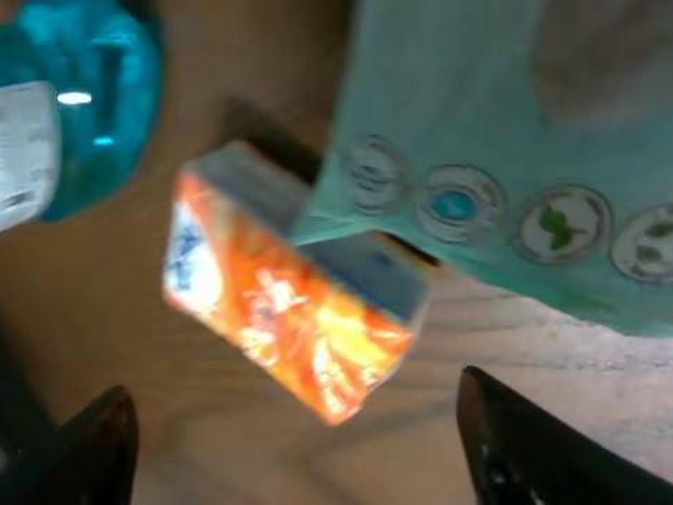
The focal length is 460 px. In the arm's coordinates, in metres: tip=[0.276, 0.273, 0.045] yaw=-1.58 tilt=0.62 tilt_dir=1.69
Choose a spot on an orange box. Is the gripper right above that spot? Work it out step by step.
Orange box: at (295, 293)
Going straight down, the gripper lands at: (346, 347)
Error right in the picture ~ -0.015 m
Error up in the picture ~ 0.011 m
Picture right, in the arm's axes = (cos(yaw), sin(yaw)) = (cos(-1.58), sin(-1.58)) = (-0.009, -1.000)
Picture up, in the arm's axes = (-sin(yaw), cos(yaw)) = (1.000, -0.009)
Move = error right * picture right + error up * picture up = -0.015 * (-0.009, -1.000) + 0.011 * (1.000, -0.009) = (0.011, 0.015) m
Goal = tip + move = (0.276, 0.273) + (0.011, 0.015) = (0.287, 0.288) m
Distance to move = sqrt(0.011**2 + 0.015**2) = 0.019 m
Lined up (within 0.02 m)? 0.019 < 0.02, so yes
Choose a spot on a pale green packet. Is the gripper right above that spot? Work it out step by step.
Pale green packet: at (512, 140)
Going straight down, the gripper lands at: (346, 347)
Error right in the picture ~ 0.027 m
Error up in the picture ~ 0.058 m
Picture right, in the arm's axes = (cos(yaw), sin(yaw)) = (cos(-1.58), sin(-1.58)) = (-0.009, -1.000)
Picture up, in the arm's axes = (-sin(yaw), cos(yaw)) = (1.000, -0.009)
Move = error right * picture right + error up * picture up = 0.027 * (-0.009, -1.000) + 0.058 * (1.000, -0.009) = (0.058, -0.028) m
Goal = tip + move = (0.276, 0.273) + (0.058, -0.028) = (0.334, 0.245) m
Distance to move = sqrt(0.058**2 + (-0.028)**2) = 0.064 m
Lined up (within 0.02 m)? 0.064 >= 0.02, so no
